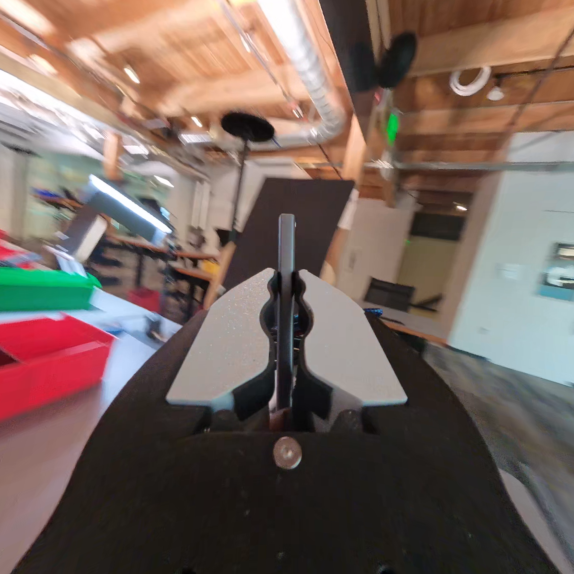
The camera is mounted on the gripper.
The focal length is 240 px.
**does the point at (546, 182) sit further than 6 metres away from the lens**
Nope

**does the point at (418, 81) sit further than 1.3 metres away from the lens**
Yep

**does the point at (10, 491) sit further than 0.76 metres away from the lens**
Nope

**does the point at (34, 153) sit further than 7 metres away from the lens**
Nope

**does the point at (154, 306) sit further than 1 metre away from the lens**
Yep

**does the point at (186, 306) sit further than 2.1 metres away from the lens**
Yep

